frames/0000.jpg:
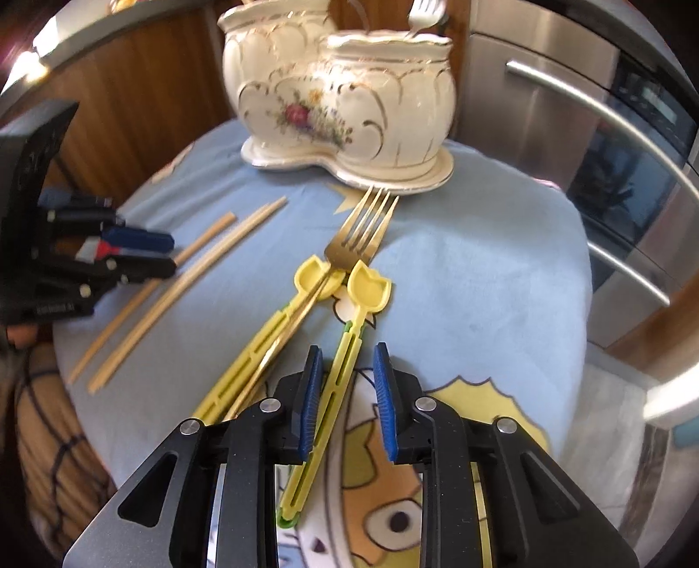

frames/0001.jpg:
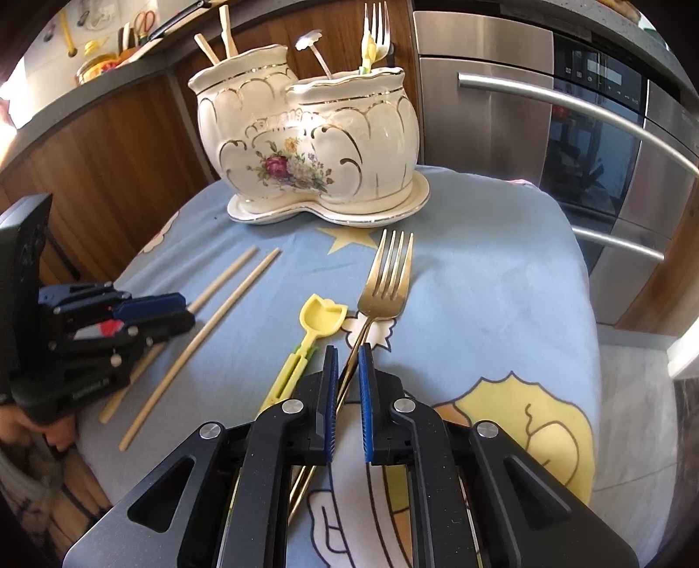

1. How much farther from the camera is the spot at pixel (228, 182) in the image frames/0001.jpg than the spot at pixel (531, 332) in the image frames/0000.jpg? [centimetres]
6.6 cm
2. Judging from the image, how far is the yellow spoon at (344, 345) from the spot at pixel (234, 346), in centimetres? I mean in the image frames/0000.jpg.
6.0 cm
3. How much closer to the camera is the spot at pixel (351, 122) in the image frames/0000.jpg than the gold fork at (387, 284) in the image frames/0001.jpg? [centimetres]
3.0 cm
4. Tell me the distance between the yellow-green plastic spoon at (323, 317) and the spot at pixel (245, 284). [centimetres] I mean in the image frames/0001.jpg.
7.0 cm
